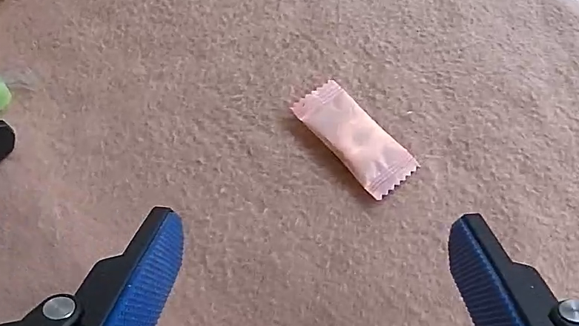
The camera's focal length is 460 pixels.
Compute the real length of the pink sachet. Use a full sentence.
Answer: The longest side of the pink sachet is approximately 50 mm.
